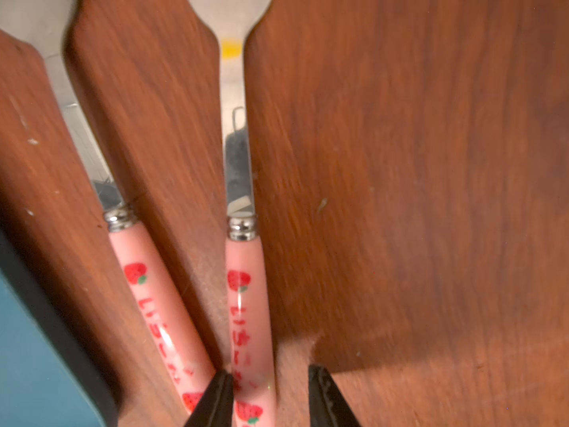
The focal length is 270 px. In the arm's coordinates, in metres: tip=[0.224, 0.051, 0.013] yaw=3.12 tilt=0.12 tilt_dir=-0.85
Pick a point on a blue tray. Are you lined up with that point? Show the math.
Blue tray: pixel (10, 404)
Going straight down, the gripper lands at: (277, 387)
Offset right in the image ≈ -0.117 m
Offset up in the image ≈ -0.025 m
Image right, in the arm's axes = (cos(yaw), sin(yaw)) = (cos(3.12), sin(3.12)) = (-1.000, 0.022)
Image up, in the arm's axes = (-sin(yaw), cos(yaw)) = (-0.022, -1.000)
Move = offset right × image right + offset up × image up = -0.117 × (-1.000, 0.022) + (-0.025) × (-0.022, -1.000) = (0.118, 0.022) m
Goal = tip + move = (0.224, 0.051) + (0.118, 0.022) = (0.342, 0.073) m
Distance to move = √(0.118² + 0.022²) = 0.120 m
Lined up (within 0.02 m)? 0.120 ≥ 0.02, so no
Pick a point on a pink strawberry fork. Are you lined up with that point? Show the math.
Pink strawberry fork: pixel (232, 17)
Going straight down, the gripper lands at: (277, 387)
Offset right in the image ≈ -0.010 m
Offset up in the image ≈ 0.103 m
Image right, in the arm's axes = (cos(yaw), sin(yaw)) = (cos(3.12), sin(3.12)) = (-1.000, 0.022)
Image up, in the arm's axes = (-sin(yaw), cos(yaw)) = (-0.022, -1.000)
Move = offset right × image right + offset up × image up = -0.010 × (-1.000, 0.022) + 0.103 × (-0.022, -1.000) = (0.008, -0.103) m
Goal = tip + move = (0.224, 0.051) + (0.008, -0.103) = (0.232, -0.052) m
Distance to move = √(0.008² + (-0.103)²) = 0.103 m
Lined up (within 0.02 m)? 0.103 ≥ 0.02, so no
